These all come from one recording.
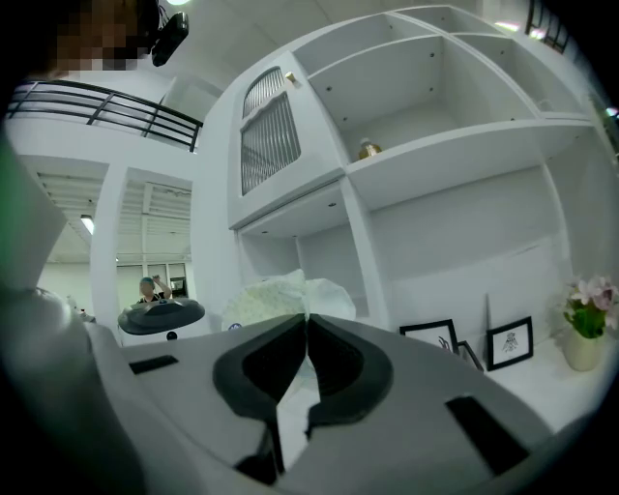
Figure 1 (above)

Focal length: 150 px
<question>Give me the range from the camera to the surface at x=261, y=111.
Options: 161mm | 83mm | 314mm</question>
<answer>314mm</answer>
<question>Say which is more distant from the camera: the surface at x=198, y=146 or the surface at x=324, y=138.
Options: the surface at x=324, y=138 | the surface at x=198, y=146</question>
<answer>the surface at x=198, y=146</answer>
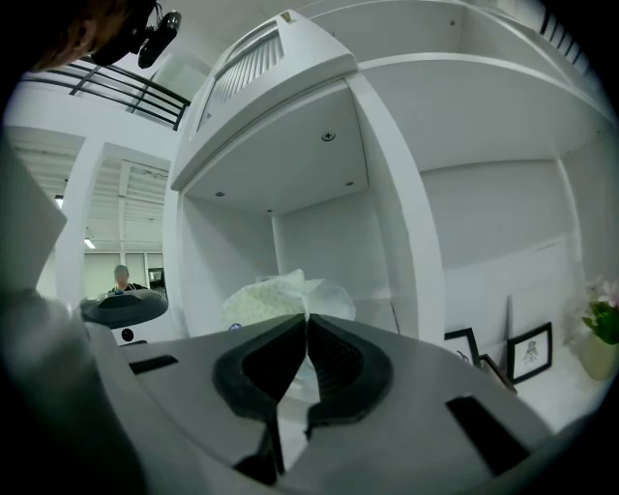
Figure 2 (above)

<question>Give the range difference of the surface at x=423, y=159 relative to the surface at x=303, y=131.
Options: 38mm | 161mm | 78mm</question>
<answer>78mm</answer>
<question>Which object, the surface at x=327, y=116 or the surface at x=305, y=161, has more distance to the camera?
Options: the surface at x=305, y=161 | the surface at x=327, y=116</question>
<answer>the surface at x=305, y=161</answer>
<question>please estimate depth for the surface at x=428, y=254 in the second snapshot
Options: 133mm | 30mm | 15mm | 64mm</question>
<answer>64mm</answer>
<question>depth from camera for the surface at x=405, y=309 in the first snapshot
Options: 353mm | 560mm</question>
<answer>353mm</answer>
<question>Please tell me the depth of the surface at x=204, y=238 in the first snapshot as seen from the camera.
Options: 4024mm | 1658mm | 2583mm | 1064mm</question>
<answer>1064mm</answer>
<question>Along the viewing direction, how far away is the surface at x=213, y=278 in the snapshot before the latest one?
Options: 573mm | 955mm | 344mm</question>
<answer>955mm</answer>
